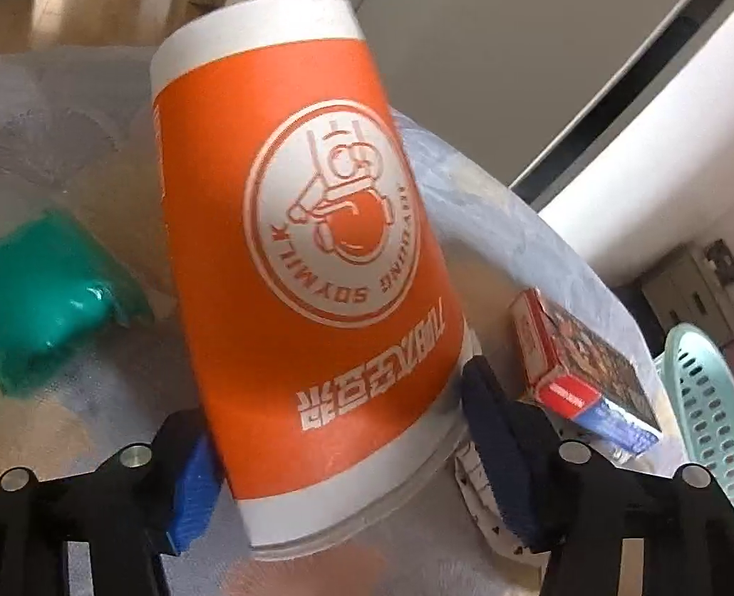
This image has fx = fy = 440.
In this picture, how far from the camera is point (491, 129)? 57.4 cm.
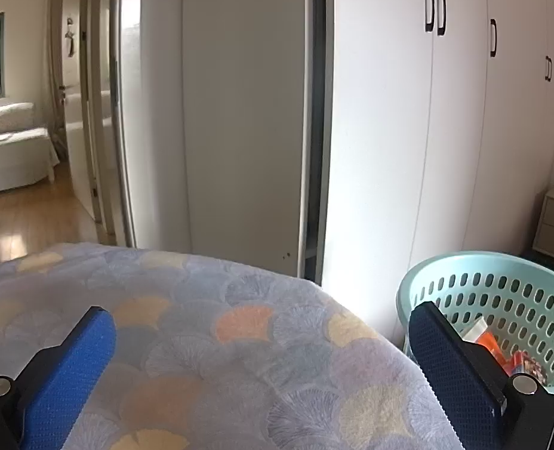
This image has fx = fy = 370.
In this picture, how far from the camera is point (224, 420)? 20.9 cm.
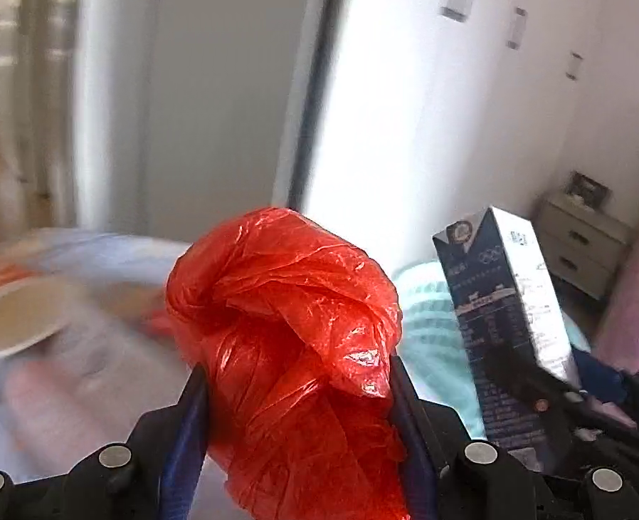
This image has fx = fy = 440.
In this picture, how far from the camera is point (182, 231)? 103.8 cm.
